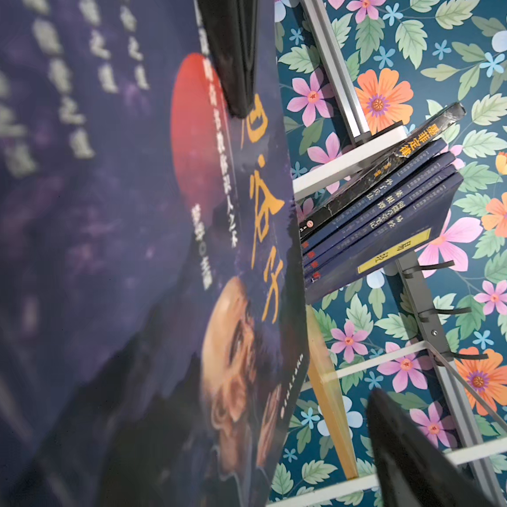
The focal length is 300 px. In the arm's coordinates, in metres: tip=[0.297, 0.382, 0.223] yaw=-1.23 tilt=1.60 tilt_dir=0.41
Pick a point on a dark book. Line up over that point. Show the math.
Dark book: at (393, 156)
Where the gripper would land: (234, 408)
Error right in the picture ≈ 0.018 m
Error up in the picture ≈ 0.213 m
Picture right, in the arm's axes = (cos(yaw), sin(yaw)) = (cos(-1.23), sin(-1.23)) = (0.334, -0.942)
Picture up, in the arm's axes = (-sin(yaw), cos(yaw)) = (0.942, 0.334)
Move = error right × picture right + error up × picture up = 0.018 × (0.334, -0.942) + 0.213 × (0.942, 0.334) = (0.207, 0.054) m
Target = tip + move = (0.297, 0.382) + (0.207, 0.054) = (0.504, 0.436) m
Distance to move = √(0.207² + 0.054²) = 0.214 m
Lined up before the move (within 0.02 m)? 0.214 ≥ 0.02, so no
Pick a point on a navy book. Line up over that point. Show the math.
Navy book: at (410, 192)
Where the gripper would land: (234, 408)
Error right in the picture ≈ 0.049 m
Error up in the picture ≈ 0.196 m
Picture right, in the arm's axes = (cos(yaw), sin(yaw)) = (cos(-1.23), sin(-1.23)) = (0.334, -0.942)
Picture up, in the arm's axes = (-sin(yaw), cos(yaw)) = (0.942, 0.334)
Move = error right × picture right + error up × picture up = 0.049 × (0.334, -0.942) + 0.196 × (0.942, 0.334) = (0.201, 0.019) m
Target = tip + move = (0.297, 0.382) + (0.201, 0.019) = (0.498, 0.401) m
Distance to move = √(0.201² + 0.019²) = 0.202 m
Lined up before the move (within 0.02 m)? 0.202 ≥ 0.02, so no
